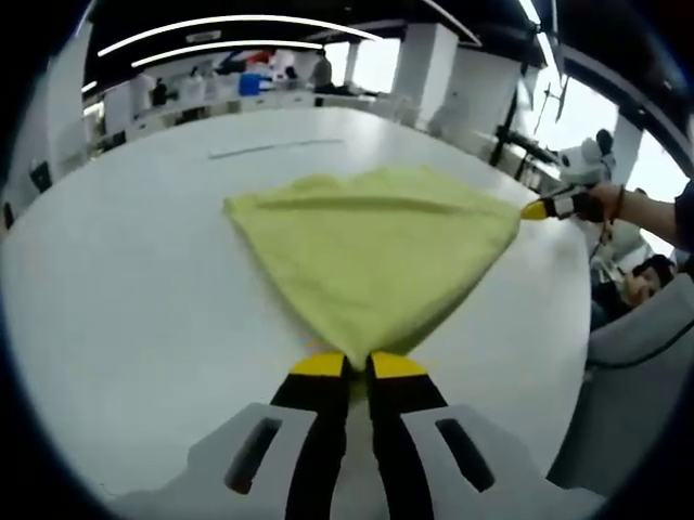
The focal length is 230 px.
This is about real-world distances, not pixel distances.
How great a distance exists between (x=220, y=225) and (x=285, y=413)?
19.3cm

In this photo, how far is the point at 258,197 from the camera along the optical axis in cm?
23.2

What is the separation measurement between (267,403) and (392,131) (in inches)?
30.61

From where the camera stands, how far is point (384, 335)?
0.126 metres

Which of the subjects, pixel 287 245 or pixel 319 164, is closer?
pixel 287 245

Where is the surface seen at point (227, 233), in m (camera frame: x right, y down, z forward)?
(-0.119, -0.020, 0.190)

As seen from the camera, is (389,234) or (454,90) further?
(454,90)

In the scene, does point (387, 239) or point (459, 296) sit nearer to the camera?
point (459, 296)

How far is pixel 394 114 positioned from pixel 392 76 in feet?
9.848

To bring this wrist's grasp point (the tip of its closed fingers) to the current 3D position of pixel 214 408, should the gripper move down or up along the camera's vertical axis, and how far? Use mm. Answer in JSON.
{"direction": "down", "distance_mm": 32}

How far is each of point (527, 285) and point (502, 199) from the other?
25.8 cm

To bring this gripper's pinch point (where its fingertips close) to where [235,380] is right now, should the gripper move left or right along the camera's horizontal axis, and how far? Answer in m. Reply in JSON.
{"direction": "left", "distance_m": 0.064}

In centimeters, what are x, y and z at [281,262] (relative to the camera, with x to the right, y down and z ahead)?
(-5.6, 0.6, 16.7)

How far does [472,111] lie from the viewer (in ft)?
11.463

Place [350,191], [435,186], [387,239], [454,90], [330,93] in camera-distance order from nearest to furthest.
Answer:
1. [387,239]
2. [350,191]
3. [435,186]
4. [330,93]
5. [454,90]

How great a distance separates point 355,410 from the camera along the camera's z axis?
102 mm

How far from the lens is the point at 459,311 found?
0.537 feet

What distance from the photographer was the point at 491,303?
174mm

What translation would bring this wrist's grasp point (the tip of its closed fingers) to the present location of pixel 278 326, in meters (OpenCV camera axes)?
(-0.046, -0.005, 0.009)

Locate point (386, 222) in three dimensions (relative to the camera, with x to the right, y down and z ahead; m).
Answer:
(0.031, -0.032, 0.226)

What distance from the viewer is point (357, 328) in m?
0.126

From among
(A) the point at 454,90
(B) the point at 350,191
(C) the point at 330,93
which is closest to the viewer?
(B) the point at 350,191

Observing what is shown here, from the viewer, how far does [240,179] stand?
0.905ft

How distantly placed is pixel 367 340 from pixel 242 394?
77 mm

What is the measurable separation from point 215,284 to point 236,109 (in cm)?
247.9

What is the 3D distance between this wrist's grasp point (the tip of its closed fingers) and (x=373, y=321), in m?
0.019

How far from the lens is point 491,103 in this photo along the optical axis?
3.108 m
